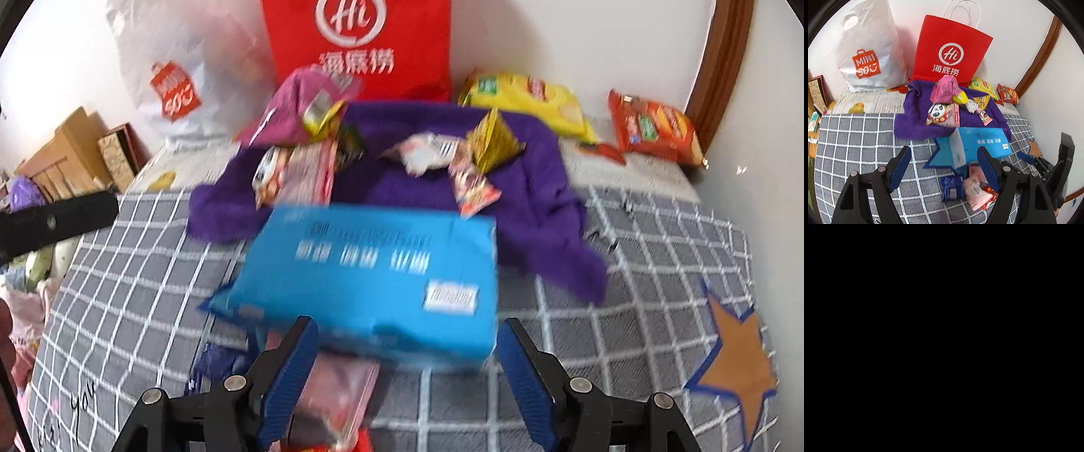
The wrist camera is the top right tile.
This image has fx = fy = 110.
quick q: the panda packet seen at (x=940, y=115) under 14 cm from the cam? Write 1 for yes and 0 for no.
0
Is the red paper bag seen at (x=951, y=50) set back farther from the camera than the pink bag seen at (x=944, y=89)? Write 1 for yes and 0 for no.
1
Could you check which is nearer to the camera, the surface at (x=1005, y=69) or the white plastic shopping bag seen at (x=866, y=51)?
The white plastic shopping bag seen at (x=866, y=51)
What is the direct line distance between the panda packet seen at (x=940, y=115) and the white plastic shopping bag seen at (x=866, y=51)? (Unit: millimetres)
277 mm
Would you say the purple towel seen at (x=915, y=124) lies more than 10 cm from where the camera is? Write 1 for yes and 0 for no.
1
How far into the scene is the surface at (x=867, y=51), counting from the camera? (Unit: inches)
7.2 in
